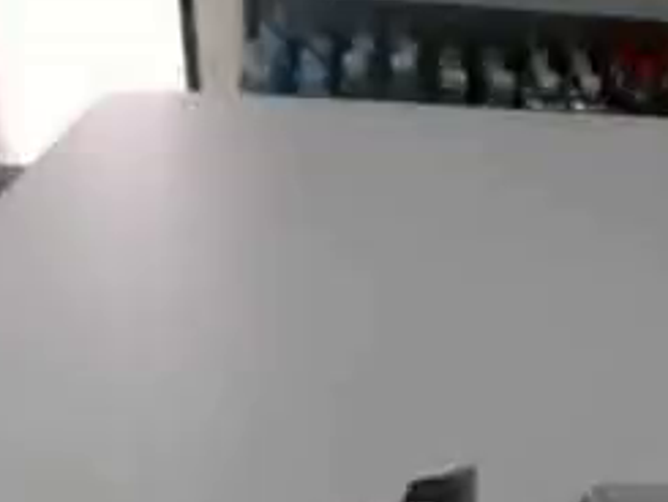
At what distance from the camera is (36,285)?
43.1 centimetres

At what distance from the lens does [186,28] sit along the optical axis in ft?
4.21

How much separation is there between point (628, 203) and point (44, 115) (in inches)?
72.86

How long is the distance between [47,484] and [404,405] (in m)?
0.12

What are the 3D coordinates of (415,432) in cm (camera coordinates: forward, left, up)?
(33.0, -3.0, -6.6)

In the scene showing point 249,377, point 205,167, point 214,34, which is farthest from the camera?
point 214,34

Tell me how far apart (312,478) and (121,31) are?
1872mm

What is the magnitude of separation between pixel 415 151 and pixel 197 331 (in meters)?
0.22

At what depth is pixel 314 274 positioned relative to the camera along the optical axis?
433 mm

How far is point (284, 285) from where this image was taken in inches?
16.79

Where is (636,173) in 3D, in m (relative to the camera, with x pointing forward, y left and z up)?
(0.535, -0.186, 0.049)

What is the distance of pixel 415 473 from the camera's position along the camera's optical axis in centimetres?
31.1

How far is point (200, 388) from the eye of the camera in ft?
1.18

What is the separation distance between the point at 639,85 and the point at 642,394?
1.11 metres

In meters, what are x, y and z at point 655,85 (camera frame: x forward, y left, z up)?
(1.356, -0.503, 0.263)

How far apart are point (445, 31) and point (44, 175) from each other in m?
1.12

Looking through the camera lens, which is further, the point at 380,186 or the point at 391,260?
the point at 380,186

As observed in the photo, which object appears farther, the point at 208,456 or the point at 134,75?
the point at 134,75

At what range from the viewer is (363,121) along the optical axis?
0.61m

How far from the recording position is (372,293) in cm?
41.7

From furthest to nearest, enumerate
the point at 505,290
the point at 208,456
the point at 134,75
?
the point at 134,75 > the point at 505,290 > the point at 208,456

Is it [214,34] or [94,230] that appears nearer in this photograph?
[94,230]

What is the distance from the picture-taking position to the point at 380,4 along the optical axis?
1.52m
